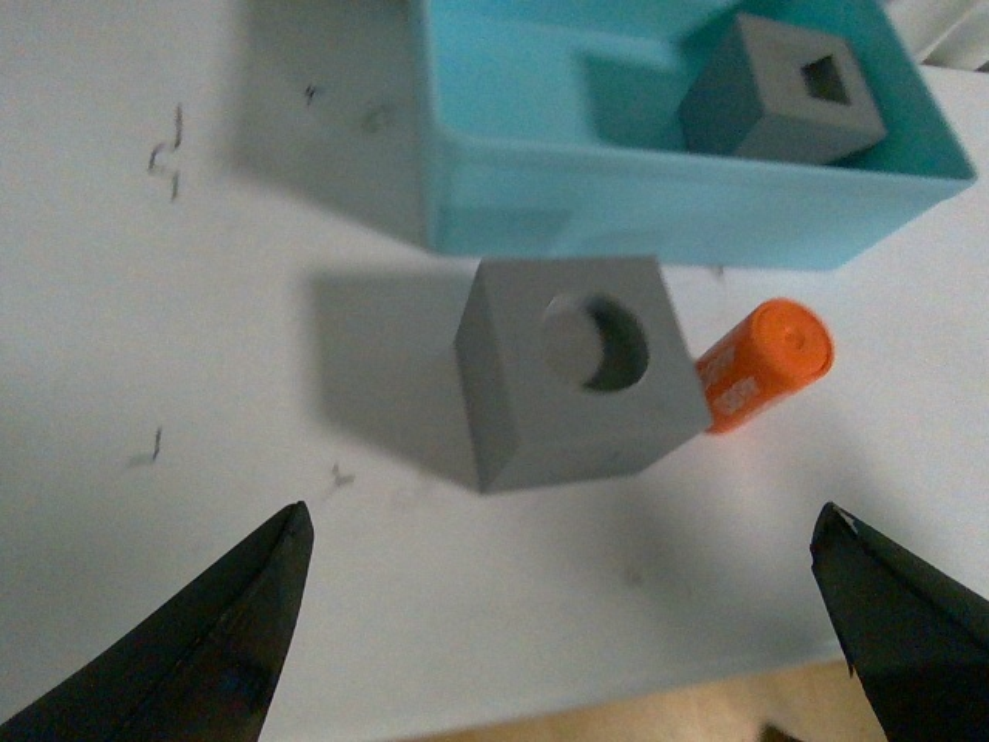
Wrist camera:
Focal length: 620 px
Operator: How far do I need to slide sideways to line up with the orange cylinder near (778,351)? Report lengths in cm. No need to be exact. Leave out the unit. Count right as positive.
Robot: 13
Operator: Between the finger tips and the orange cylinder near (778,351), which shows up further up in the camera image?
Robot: The orange cylinder near (778,351).
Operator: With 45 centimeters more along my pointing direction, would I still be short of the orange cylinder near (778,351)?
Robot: No.
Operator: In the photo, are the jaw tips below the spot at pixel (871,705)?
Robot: No.
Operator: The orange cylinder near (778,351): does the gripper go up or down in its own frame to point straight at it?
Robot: down
